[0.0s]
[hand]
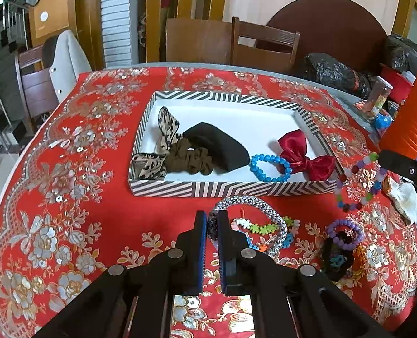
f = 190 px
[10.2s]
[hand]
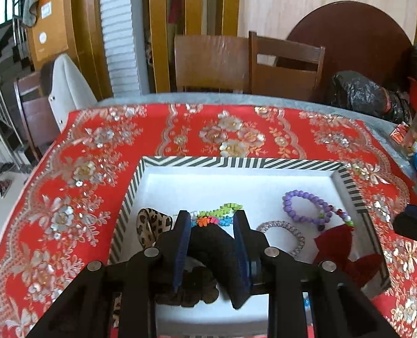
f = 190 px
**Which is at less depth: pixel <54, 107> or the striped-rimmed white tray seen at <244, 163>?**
In the depth comparison of pixel <54, 107> and the striped-rimmed white tray seen at <244, 163>, the closer one is the striped-rimmed white tray seen at <244, 163>.

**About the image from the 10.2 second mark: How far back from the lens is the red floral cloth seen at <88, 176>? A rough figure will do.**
The picture puts the red floral cloth seen at <88, 176> at a depth of 29cm.

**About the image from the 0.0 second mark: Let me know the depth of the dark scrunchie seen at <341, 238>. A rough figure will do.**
The dark scrunchie seen at <341, 238> sits 21cm from the camera.

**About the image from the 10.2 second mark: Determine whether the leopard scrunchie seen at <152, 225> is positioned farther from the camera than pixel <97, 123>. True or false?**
False

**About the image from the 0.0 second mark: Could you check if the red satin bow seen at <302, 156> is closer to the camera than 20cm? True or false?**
False

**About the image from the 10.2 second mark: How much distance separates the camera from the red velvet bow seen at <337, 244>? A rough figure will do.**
The distance between the lens and the red velvet bow seen at <337, 244> is 17cm.

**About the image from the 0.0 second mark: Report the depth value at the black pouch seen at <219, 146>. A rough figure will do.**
Seen from the camera, the black pouch seen at <219, 146> lies at a depth of 27cm.

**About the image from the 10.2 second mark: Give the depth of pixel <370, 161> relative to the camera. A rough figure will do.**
Pixel <370, 161> is at a depth of 33cm.

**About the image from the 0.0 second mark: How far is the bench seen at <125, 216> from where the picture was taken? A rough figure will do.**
The bench seen at <125, 216> lies at roughly 22cm from the camera.

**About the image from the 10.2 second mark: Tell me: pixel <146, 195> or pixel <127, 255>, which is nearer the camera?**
For pixel <146, 195> versus pixel <127, 255>, closer to the camera is pixel <127, 255>.

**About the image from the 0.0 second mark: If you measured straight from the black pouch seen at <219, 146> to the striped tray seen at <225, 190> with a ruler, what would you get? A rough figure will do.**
Going straight from the black pouch seen at <219, 146> to the striped tray seen at <225, 190> covers 7cm.

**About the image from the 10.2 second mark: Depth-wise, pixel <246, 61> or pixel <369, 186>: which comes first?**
Checking pixel <246, 61> against pixel <369, 186>, the one with less depth is pixel <369, 186>.

